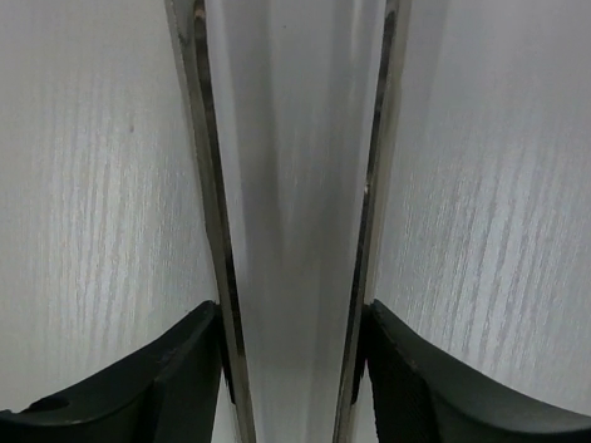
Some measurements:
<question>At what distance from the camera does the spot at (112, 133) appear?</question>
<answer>About 14 centimeters from the camera.</answer>
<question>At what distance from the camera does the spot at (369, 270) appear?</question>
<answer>About 15 centimeters from the camera.</answer>
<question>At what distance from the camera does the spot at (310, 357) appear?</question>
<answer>About 15 centimeters from the camera.</answer>
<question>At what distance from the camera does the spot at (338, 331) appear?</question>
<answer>About 15 centimeters from the camera.</answer>
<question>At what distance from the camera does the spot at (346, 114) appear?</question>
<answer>About 14 centimeters from the camera.</answer>
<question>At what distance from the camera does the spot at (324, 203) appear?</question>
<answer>About 14 centimeters from the camera.</answer>
